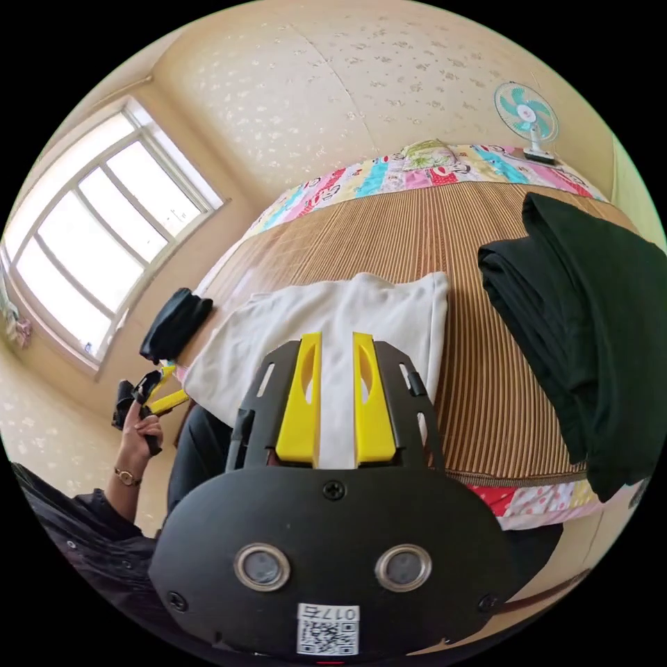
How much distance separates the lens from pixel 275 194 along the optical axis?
1560 mm

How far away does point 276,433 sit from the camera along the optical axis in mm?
65

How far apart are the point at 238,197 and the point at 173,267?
0.979m

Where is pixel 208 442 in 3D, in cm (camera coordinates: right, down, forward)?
(-32.9, 26.9, 40.8)

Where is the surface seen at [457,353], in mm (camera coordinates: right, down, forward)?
(188, 20, 263)

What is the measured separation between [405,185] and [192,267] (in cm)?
170.8

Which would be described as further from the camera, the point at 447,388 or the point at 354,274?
the point at 354,274

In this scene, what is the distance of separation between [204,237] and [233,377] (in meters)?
1.717

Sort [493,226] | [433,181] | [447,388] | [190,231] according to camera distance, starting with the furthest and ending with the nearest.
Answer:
[190,231] → [433,181] → [493,226] → [447,388]

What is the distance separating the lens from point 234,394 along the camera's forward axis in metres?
0.377

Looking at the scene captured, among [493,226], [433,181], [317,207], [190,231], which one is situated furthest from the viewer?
[190,231]

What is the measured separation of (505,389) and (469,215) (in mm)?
472

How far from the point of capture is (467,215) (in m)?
0.398

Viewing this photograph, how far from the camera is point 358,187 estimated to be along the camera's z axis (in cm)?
81.6

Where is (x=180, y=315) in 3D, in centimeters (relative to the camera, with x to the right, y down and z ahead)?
(-67.6, -10.7, 69.5)

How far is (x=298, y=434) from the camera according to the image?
0.065 m

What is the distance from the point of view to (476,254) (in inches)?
12.85

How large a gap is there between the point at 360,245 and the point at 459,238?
268mm

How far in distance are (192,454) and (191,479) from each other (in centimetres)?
6.8

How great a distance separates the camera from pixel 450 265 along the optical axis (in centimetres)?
34.6

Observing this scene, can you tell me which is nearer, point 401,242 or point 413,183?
point 401,242

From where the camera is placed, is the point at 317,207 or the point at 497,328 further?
the point at 317,207

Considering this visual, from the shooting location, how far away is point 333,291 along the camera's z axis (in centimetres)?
39.7
